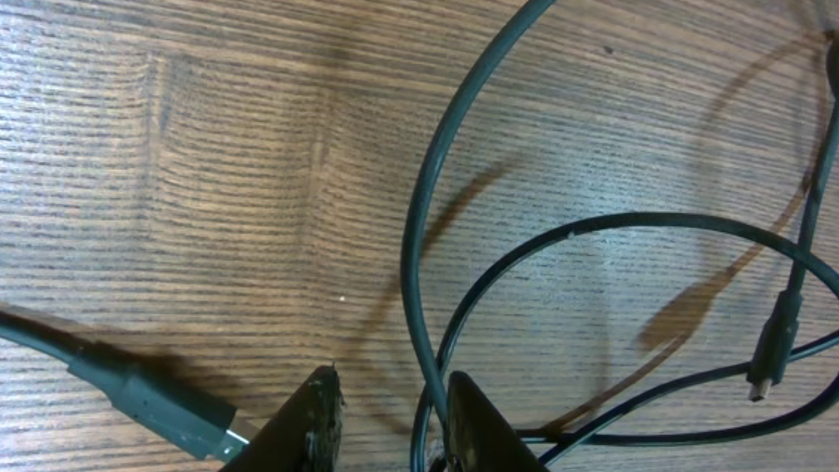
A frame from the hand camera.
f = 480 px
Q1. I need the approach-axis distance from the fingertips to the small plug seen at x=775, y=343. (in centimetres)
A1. About 6.1 cm

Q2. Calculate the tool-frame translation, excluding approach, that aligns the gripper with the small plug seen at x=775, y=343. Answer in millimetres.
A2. Right by 133 mm, down by 39 mm

